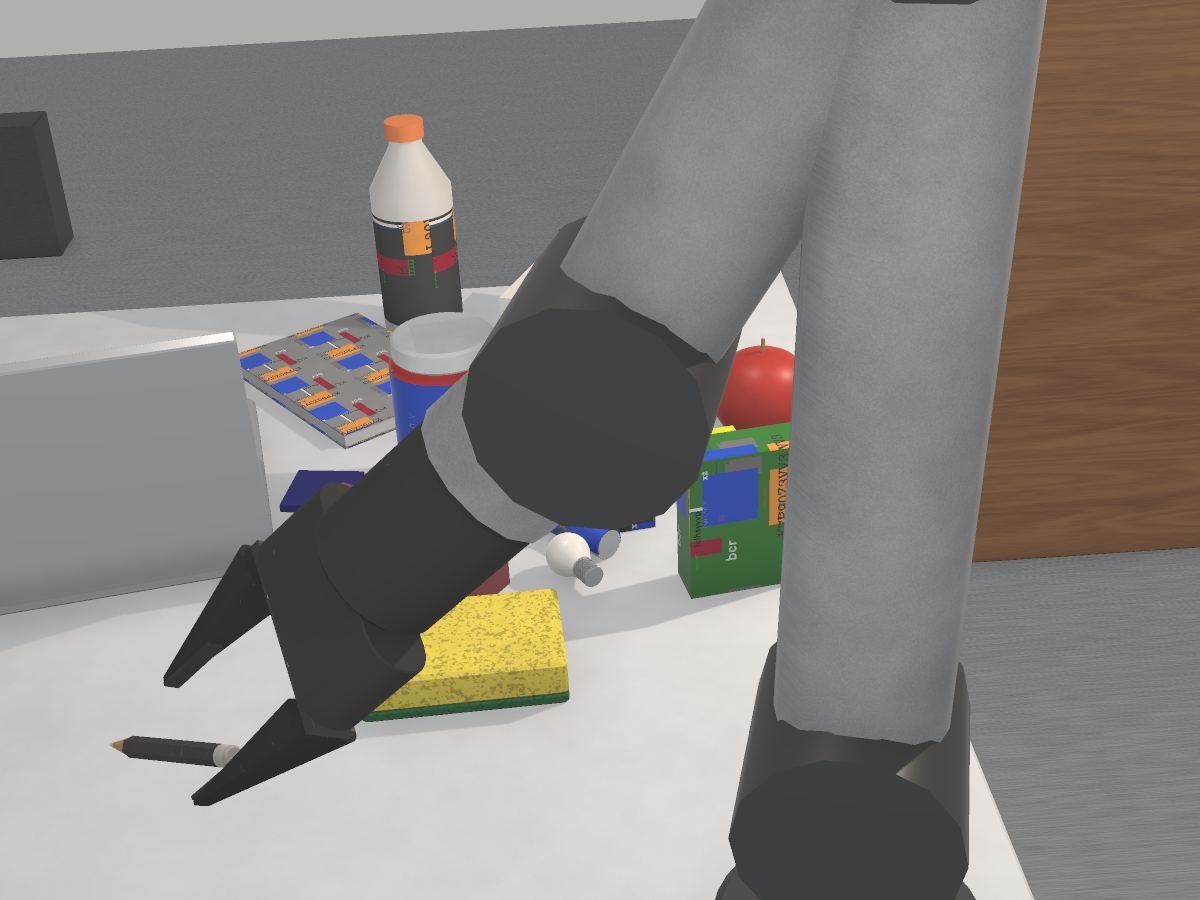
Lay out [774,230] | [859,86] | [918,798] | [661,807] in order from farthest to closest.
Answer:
[661,807] → [918,798] → [774,230] → [859,86]

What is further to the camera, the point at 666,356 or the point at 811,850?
the point at 811,850

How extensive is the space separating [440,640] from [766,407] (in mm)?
311

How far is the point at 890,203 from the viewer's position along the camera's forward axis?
0.48 metres

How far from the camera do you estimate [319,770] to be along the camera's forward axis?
81.9 centimetres

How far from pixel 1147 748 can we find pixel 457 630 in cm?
144.6

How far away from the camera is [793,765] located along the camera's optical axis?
574 millimetres

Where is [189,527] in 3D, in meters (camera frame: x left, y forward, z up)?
(0.245, 0.935, -0.046)

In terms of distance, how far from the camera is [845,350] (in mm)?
507

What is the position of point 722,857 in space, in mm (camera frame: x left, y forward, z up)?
(-59, 752, -196)

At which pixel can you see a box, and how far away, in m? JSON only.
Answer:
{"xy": [735, 513], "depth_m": 0.917}

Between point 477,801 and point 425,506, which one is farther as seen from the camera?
point 477,801

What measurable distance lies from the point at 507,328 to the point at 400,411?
0.48 meters

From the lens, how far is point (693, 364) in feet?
1.76

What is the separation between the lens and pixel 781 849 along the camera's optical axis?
594 millimetres

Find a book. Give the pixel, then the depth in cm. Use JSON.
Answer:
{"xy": [330, 378], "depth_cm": 119.4}

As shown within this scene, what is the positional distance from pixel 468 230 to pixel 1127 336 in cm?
189.0

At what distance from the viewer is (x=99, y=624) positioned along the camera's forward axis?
944mm

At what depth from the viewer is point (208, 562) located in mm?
967
